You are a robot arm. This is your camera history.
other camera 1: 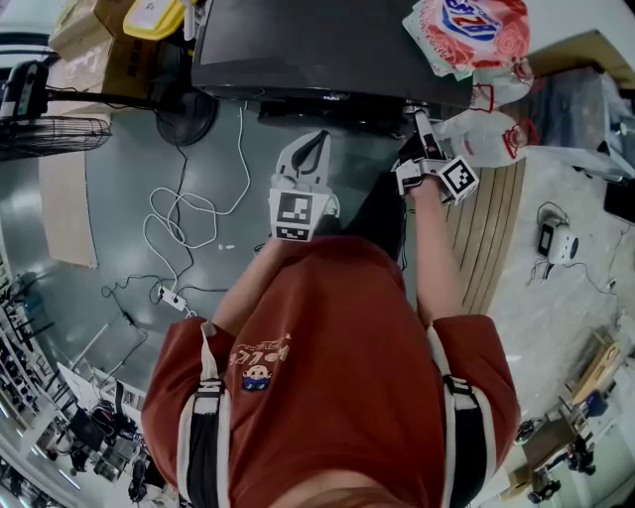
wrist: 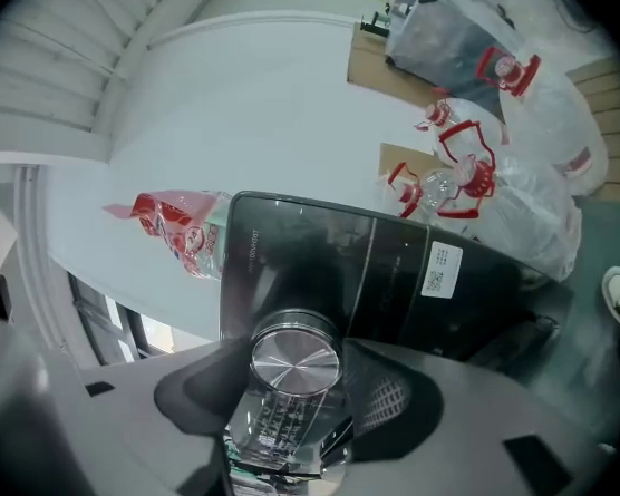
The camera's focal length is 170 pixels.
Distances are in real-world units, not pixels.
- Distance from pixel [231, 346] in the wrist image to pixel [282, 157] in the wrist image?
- As the crow flies, pixel [282, 157] in the wrist image to pixel [231, 346] in the wrist image is 36.4 in.
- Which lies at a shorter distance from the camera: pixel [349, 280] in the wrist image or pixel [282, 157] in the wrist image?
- Between pixel [349, 280] in the wrist image and pixel [282, 157] in the wrist image, the one more in the foreground is pixel [349, 280] in the wrist image.
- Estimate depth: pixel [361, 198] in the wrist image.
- The camera sees pixel [361, 198] in the wrist image at a depth of 34.4 in.
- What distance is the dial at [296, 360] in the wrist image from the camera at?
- In camera coordinates, the dial at [296, 360] in the wrist image has a depth of 3.6 in.
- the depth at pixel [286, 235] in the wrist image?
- The photo places pixel [286, 235] in the wrist image at a depth of 4.2 in.
